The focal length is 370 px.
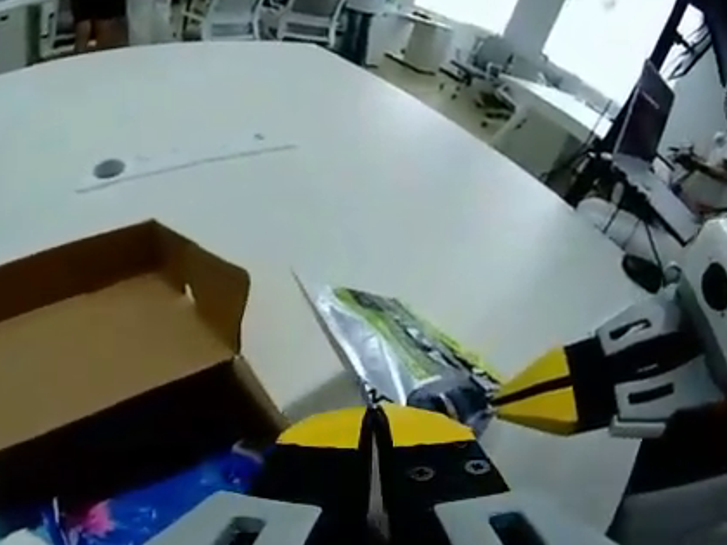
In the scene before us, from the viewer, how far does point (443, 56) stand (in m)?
4.19

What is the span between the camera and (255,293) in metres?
0.30

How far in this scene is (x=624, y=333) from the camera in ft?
0.55

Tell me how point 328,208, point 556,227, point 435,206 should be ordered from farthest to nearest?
1. point 556,227
2. point 435,206
3. point 328,208

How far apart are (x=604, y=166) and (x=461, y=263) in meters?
0.52

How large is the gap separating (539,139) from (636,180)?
220.2 centimetres

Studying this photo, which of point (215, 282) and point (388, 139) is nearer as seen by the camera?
point (215, 282)

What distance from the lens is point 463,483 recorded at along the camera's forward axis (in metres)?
0.07

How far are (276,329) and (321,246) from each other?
0.11 metres

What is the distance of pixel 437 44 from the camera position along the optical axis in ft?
13.15

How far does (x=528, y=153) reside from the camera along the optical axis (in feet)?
8.45

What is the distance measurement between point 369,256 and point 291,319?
11.4 cm

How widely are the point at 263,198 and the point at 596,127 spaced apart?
2.17 metres

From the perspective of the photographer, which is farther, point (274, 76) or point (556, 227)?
point (274, 76)

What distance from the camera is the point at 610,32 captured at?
116.47 inches

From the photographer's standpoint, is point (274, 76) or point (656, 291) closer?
point (656, 291)

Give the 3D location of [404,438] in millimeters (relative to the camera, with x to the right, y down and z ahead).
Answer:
(10, 42, 86)

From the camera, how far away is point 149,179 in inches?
13.79

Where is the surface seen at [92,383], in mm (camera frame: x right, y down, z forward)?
(-126, 54, 130)

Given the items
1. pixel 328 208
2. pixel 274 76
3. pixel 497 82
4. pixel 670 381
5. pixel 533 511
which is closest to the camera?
pixel 533 511

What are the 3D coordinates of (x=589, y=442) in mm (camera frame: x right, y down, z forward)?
(208, 164, 269)

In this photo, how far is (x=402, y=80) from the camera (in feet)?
12.43

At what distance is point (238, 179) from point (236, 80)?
0.35 metres
